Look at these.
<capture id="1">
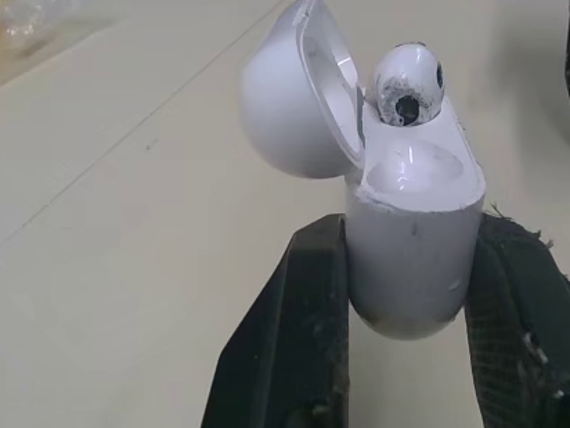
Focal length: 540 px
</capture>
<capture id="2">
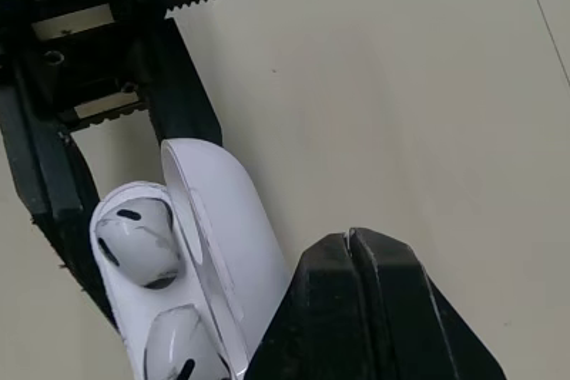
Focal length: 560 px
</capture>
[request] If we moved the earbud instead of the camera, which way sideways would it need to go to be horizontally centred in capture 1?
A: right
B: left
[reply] B
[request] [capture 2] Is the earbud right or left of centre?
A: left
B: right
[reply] A
